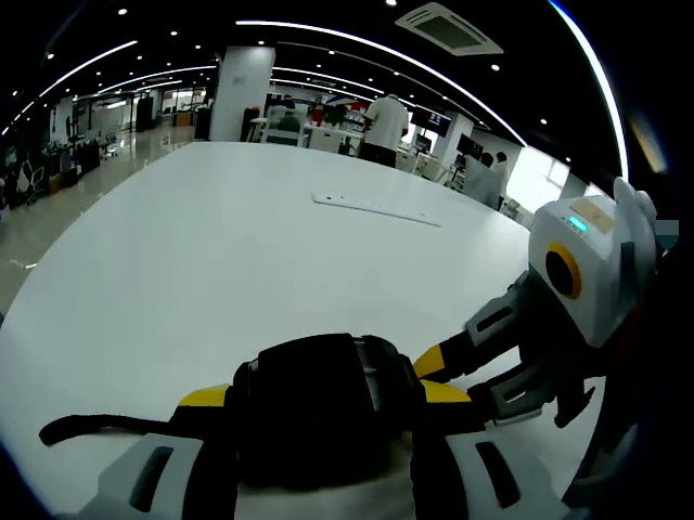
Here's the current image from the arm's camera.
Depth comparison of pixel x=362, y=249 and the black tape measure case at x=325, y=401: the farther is pixel x=362, y=249.
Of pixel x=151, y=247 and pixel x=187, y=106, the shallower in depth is pixel x=151, y=247.
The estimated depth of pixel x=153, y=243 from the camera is 20.2cm.
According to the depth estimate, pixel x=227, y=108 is 342.7cm from the camera.
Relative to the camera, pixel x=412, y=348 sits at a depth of 18.9cm.
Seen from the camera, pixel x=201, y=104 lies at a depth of 352.6cm.
